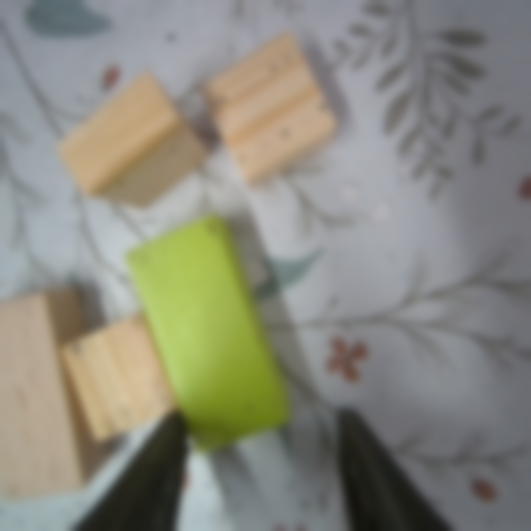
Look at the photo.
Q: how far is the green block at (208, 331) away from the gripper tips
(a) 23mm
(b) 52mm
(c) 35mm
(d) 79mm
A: c
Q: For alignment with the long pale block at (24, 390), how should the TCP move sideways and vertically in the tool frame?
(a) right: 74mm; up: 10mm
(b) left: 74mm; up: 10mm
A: b
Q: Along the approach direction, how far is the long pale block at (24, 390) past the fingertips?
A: 5mm
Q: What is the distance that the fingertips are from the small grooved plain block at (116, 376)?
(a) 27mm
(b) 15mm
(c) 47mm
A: c
